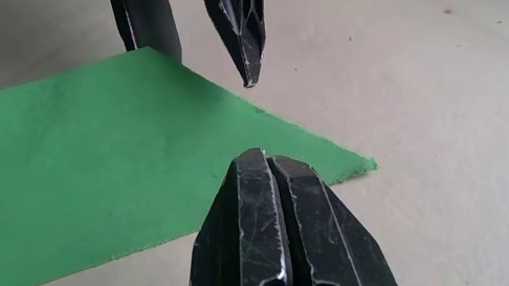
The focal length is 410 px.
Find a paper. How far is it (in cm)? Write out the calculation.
Location: (98, 160)
Edge pixels: (123, 55), (184, 234)
Size in pixels = √((184 - 123)² + (234 - 55)²) = 189 px
Physical size ≈ 6.9 cm
Depth = focal length × physical size / size in pixels = 410 × 6.9 / 189 = 15.0 cm
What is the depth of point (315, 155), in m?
0.164
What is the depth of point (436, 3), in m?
0.228
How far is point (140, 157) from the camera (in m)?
0.155
